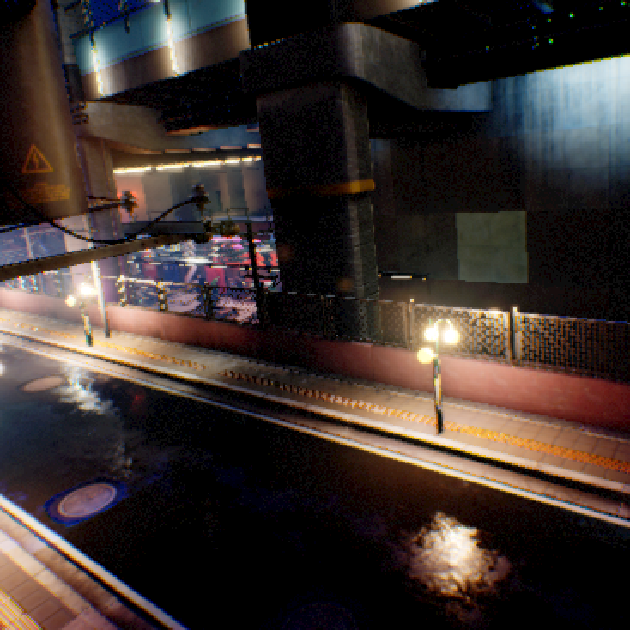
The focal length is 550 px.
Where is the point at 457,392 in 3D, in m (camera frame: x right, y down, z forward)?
(3.33, 1.76, 12.97)

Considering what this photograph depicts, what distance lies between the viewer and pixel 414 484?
1038cm

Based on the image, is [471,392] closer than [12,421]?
Yes

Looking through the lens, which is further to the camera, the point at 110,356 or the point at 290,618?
the point at 110,356

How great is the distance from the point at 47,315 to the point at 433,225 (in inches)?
720

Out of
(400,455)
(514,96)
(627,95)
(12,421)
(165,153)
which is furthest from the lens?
(165,153)

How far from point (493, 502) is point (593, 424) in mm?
3120

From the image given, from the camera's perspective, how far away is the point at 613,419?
10.9 metres

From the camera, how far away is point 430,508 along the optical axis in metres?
9.67

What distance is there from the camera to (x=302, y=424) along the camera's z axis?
13.1m

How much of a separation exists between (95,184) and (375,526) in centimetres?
2031

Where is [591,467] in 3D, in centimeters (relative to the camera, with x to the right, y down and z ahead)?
(489, 266, 992)

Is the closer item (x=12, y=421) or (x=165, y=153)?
(x=12, y=421)

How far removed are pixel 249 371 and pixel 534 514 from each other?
29.6 feet

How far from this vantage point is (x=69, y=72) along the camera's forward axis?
891 inches

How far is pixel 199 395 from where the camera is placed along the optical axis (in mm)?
15470

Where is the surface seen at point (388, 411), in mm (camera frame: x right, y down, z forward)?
(1705, 2167, 12858)

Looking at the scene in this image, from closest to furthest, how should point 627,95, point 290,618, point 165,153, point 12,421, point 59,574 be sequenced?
1. point 290,618
2. point 59,574
3. point 12,421
4. point 627,95
5. point 165,153

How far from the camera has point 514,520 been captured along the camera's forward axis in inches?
360

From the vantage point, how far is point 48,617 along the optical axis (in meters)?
8.01

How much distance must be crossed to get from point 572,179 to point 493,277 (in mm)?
5082

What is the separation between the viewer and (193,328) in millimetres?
18851

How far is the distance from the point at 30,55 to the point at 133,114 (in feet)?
77.5
